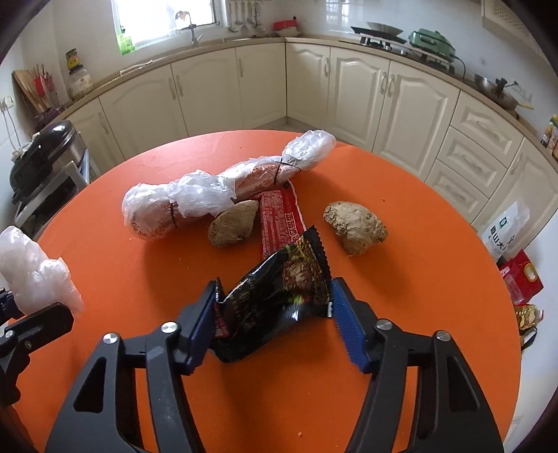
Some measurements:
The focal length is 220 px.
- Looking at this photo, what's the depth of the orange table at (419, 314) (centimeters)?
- 10.3 cm
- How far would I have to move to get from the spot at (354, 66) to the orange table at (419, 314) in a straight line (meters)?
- 1.309 m
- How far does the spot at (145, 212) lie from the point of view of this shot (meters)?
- 0.115 m
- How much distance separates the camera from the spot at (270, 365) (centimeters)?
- 9.6 cm
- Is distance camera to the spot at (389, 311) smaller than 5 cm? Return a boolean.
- false
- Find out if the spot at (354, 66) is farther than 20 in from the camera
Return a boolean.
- true
